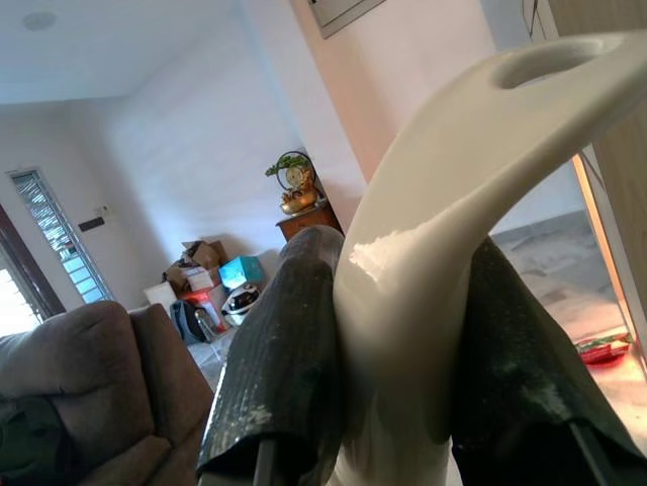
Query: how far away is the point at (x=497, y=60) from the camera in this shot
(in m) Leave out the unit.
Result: 0.068
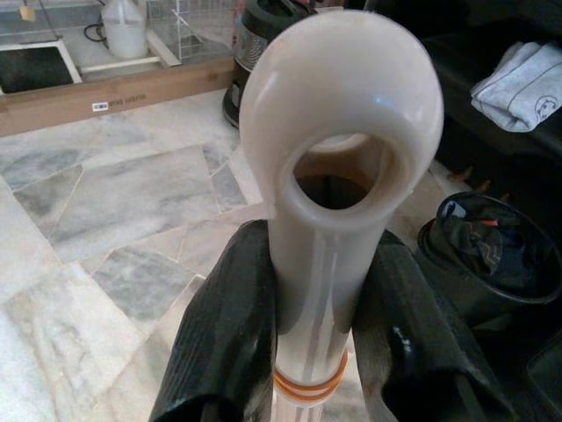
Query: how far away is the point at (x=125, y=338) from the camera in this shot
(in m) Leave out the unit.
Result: 0.797
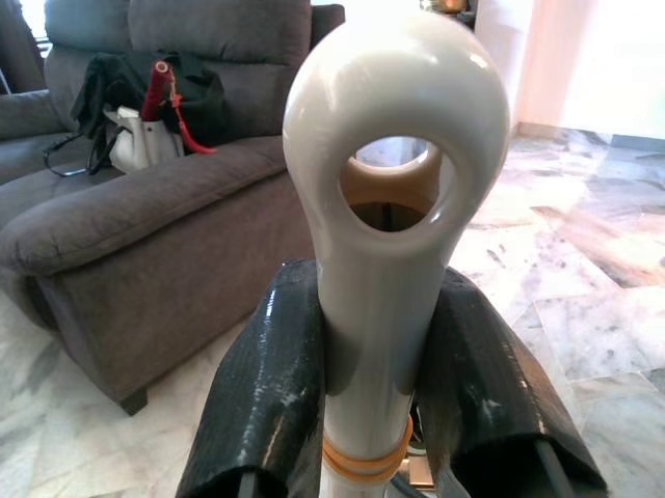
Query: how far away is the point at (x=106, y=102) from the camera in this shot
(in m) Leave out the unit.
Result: 1.111
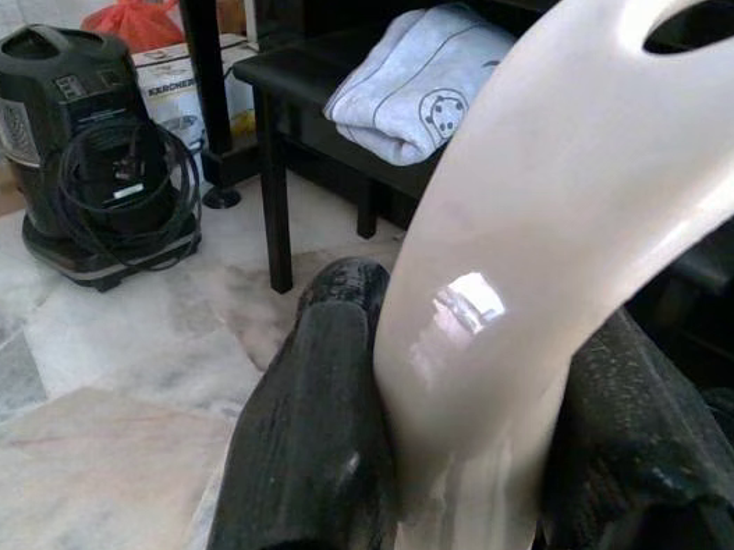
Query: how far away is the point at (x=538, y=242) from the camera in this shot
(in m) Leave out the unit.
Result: 0.083
